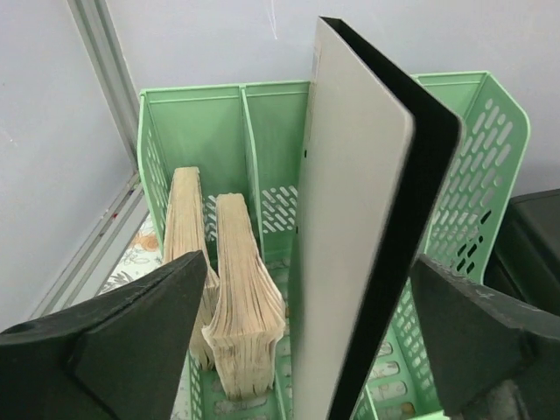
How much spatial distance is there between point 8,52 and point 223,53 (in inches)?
8.95

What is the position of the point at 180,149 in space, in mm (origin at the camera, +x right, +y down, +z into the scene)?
(-93, -57, 364)

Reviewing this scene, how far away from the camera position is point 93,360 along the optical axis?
0.256ft

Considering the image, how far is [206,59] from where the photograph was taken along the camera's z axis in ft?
1.68

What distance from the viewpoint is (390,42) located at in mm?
425

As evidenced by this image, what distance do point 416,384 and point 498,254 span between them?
0.579ft

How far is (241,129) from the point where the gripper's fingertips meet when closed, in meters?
0.23

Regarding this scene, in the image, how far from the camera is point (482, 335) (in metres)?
0.08

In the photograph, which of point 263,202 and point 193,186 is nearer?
point 193,186

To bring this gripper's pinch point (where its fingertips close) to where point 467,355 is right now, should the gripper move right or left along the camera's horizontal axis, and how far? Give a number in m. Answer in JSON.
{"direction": "right", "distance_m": 0.038}

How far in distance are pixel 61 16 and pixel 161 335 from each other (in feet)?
1.61

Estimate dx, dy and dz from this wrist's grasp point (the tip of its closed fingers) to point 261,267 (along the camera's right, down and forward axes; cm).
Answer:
(-2.5, 2.5, 14.8)

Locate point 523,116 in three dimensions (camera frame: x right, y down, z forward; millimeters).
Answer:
(214, -82, 312)

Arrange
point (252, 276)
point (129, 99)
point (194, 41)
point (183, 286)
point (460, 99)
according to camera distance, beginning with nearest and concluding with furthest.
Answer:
point (183, 286) < point (252, 276) < point (460, 99) < point (194, 41) < point (129, 99)

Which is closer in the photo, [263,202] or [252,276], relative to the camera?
[252,276]

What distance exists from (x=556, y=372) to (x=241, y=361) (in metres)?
0.28

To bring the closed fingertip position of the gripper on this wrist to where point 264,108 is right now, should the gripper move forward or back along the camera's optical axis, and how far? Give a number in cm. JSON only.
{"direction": "forward", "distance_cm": 19.4}

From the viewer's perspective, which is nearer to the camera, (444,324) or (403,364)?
(444,324)

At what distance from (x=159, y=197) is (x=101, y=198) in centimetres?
34.1

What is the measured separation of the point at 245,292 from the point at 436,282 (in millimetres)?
184

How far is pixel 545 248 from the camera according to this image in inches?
13.12

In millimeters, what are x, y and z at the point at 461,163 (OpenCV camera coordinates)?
(208, -53, 413)

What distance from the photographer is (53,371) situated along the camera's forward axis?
0.07 metres

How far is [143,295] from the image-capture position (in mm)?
101

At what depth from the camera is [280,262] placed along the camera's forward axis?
0.50 meters

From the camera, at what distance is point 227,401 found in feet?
1.35

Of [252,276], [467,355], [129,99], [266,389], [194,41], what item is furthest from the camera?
[129,99]
